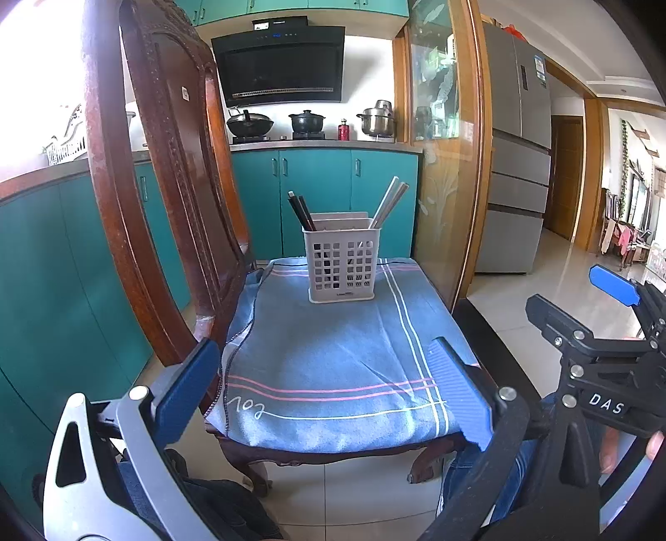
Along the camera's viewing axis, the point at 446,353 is 9.4 cm out.
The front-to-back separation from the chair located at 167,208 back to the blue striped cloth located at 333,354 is 10.9 cm.
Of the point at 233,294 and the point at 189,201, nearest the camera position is the point at 189,201.
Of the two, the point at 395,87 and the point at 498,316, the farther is the point at 395,87.
